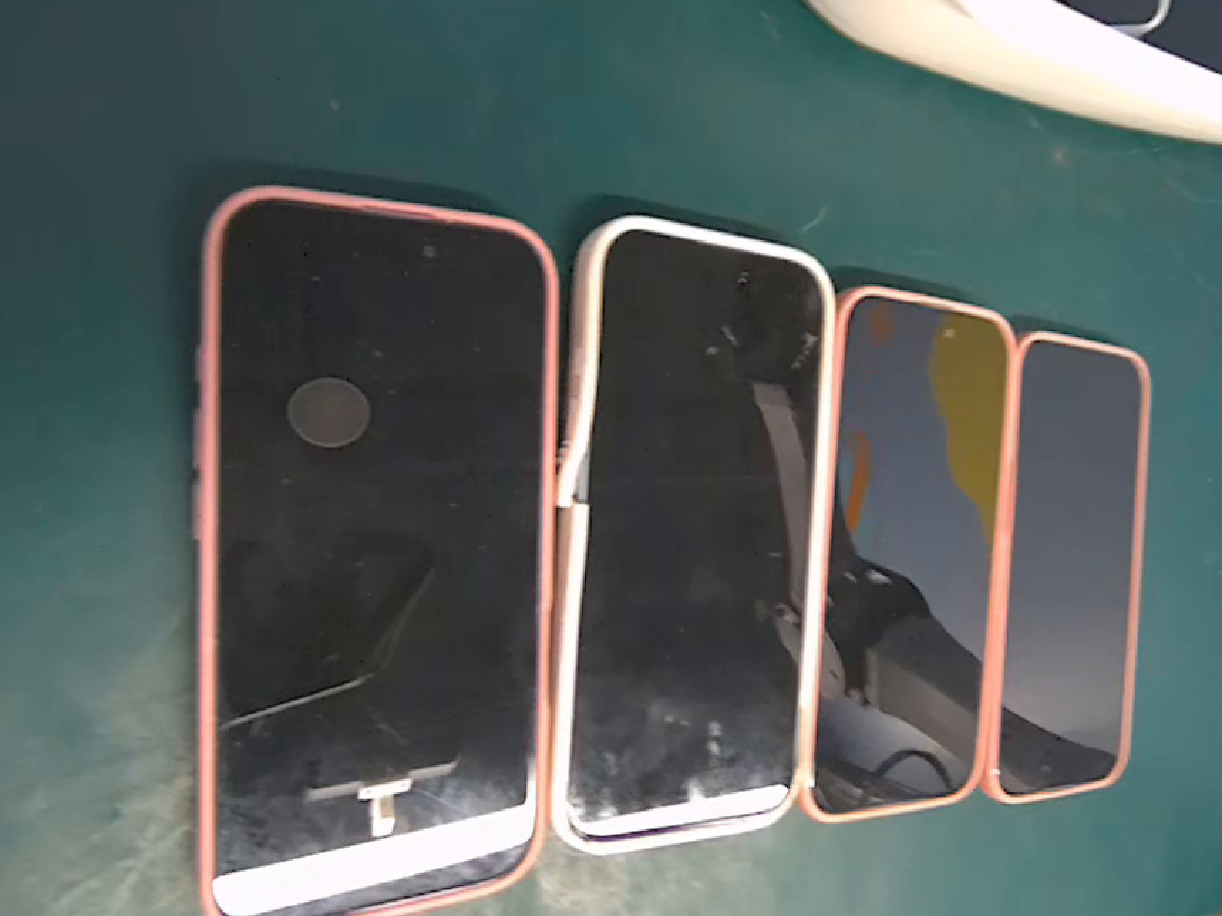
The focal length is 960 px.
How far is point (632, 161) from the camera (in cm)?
24.9
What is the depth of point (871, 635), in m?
0.291
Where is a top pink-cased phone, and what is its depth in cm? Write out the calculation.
Position in the image: (343, 202)
Endpoints: (200, 563), (554, 572)
Apparent size = sqrt((554 - 200)**2 + (572 - 563)**2) = 354 px
True size ~ 7.5 cm
Depth = focal length * true size / apparent size = 960 * 7.5 / 354 = 20.3 cm
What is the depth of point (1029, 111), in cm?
32.6
